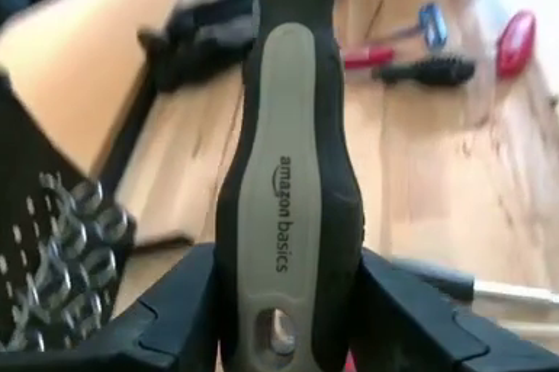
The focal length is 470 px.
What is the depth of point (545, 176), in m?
0.330
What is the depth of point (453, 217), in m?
0.343
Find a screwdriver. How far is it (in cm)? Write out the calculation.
Position in the image: (289, 202)
Opposite edges: (230, 167), (352, 167)
Size in pixels = 352 - 230 = 122 px
Real size: about 2.4 cm
Depth = focal length * real size / size in pixels = 470 * 2.4 / 122 = 9.2 cm
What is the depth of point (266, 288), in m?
0.089
